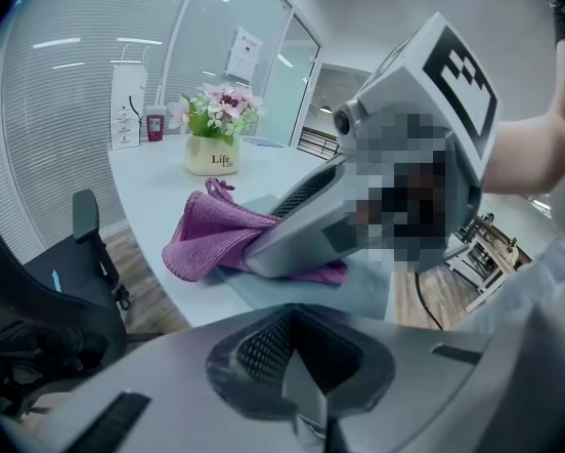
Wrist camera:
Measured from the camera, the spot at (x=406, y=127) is 6 cm away.
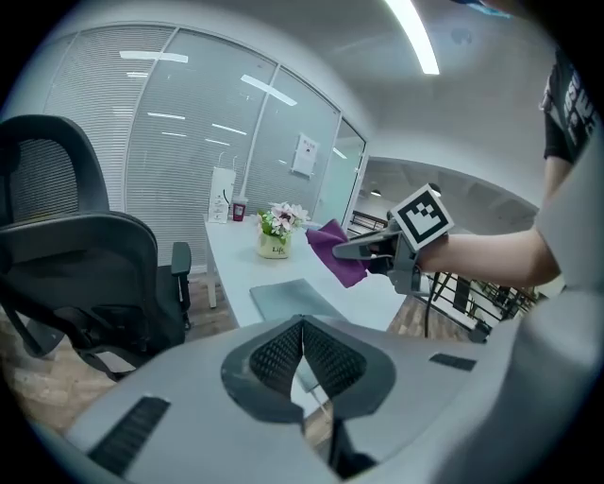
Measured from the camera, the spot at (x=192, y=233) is 123 cm away.
